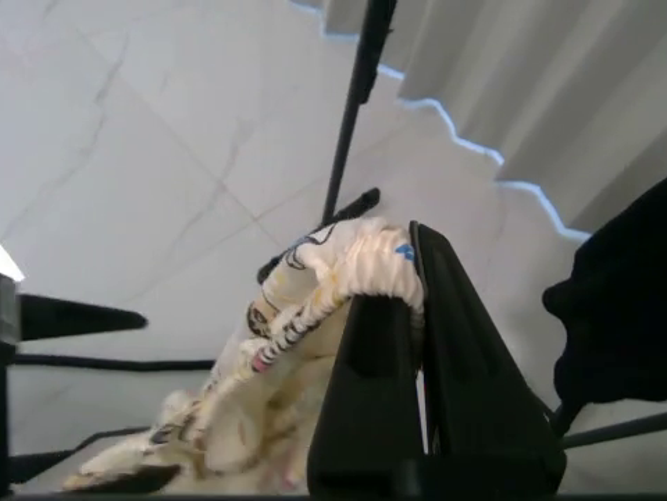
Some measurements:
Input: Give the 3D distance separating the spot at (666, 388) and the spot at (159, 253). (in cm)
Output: Close to 98.3cm.
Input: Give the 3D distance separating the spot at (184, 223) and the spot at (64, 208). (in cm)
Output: Close to 26.4cm.
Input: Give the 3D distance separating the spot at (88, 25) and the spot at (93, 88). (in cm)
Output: Close to 25.5cm.
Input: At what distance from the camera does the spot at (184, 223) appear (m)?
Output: Maybe 1.100m.
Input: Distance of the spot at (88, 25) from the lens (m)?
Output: About 1.353m from the camera.
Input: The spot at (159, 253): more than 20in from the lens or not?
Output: yep
